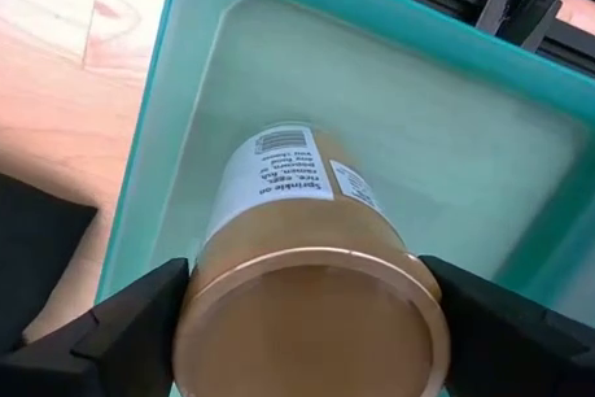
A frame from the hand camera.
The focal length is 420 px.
<question>Which way must the tan round jar at 306,299 move to reach the teal tray at 468,138, left or right?</question>
<answer>Right.</answer>
<question>Which direction in the image, down or up, should the teal tray at 468,138 be moved toward the tan round jar at 306,299?</question>
<answer>Down.</answer>
<question>Which is it for the teal tray at 468,138 to reach the tan round jar at 306,299: farther from the camera, or closer to it?</question>
<answer>Closer.</answer>
